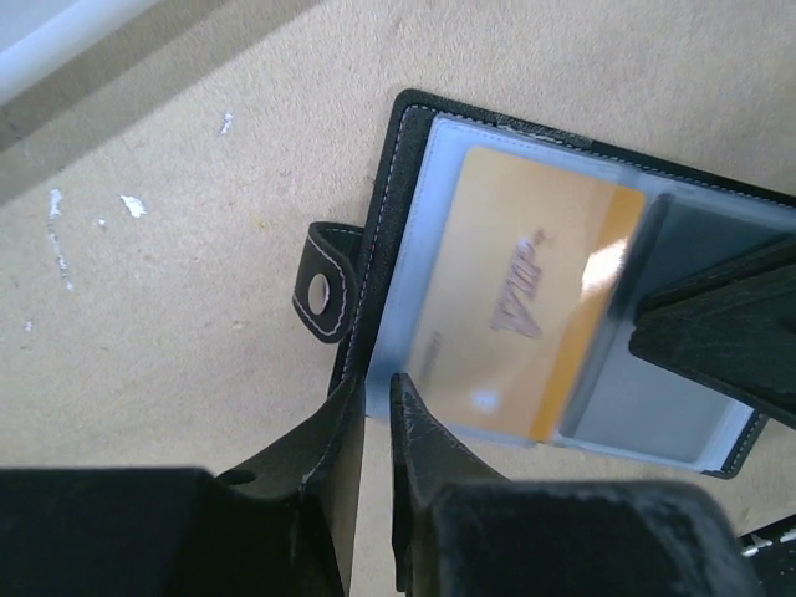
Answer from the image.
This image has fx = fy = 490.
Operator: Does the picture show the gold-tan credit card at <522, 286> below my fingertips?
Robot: No.
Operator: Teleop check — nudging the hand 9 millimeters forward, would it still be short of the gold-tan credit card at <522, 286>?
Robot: yes
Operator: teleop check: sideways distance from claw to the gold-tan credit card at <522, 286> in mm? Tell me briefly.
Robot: Just about 44 millimeters right.
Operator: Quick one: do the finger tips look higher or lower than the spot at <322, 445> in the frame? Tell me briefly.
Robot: The finger tips are higher in the frame.
